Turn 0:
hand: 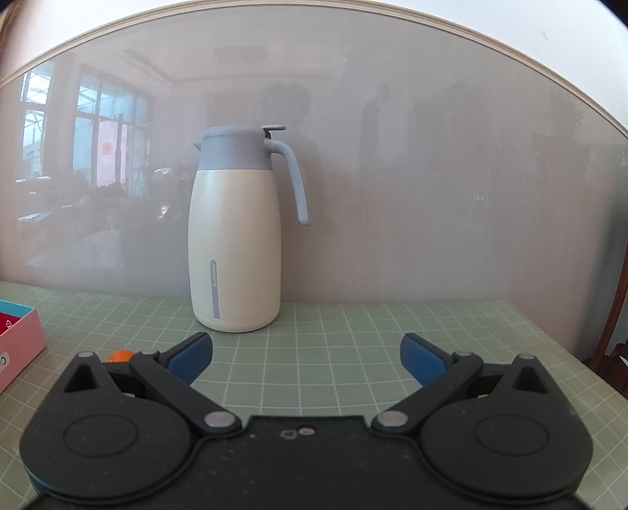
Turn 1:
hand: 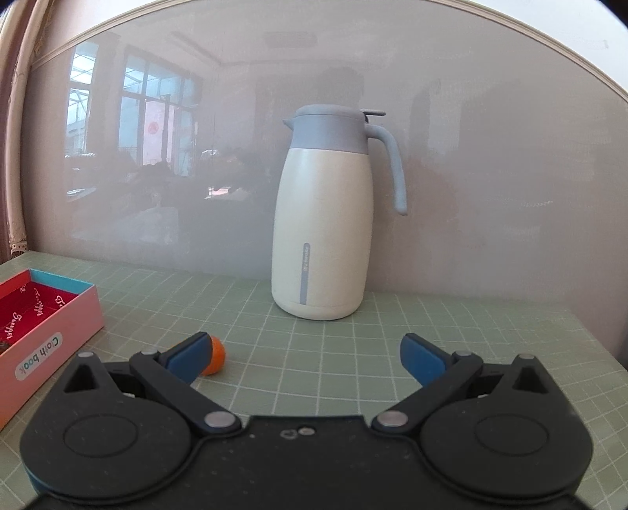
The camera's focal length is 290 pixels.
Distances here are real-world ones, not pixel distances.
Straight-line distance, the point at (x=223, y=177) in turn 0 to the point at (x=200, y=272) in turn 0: 12 centimeters.
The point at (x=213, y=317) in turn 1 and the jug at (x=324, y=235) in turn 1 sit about 18 centimeters from each other.
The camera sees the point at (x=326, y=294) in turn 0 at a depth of 50 centimeters.
